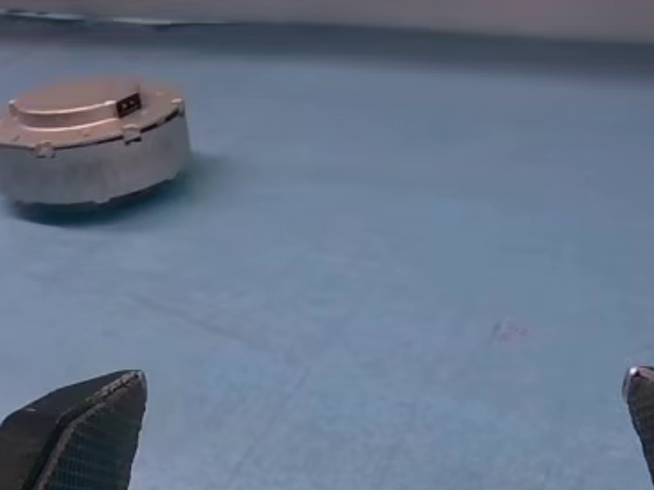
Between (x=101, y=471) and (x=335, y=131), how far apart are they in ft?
1.144

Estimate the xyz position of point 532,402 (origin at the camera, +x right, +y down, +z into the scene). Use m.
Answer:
(0.059, 0.045, 0.202)

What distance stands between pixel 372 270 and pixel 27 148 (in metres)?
0.161

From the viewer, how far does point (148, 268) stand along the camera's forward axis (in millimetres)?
282

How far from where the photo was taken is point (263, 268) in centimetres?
27.9

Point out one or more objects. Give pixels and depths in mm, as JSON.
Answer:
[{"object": "housing", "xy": [85, 148], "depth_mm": 310}]

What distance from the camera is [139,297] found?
0.262 meters

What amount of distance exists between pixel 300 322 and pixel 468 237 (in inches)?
3.47

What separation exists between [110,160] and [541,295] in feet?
0.623

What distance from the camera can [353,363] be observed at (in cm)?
22.2

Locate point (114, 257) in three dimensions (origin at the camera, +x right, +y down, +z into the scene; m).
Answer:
(-0.088, 0.005, 0.292)

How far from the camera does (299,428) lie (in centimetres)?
19.7

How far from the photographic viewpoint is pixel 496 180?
1.138ft

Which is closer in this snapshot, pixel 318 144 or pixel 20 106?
pixel 20 106

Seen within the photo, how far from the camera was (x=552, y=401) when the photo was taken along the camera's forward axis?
202mm

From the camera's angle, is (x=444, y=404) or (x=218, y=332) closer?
(x=444, y=404)

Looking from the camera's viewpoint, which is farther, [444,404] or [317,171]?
[317,171]

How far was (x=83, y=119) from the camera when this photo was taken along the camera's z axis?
0.320 meters
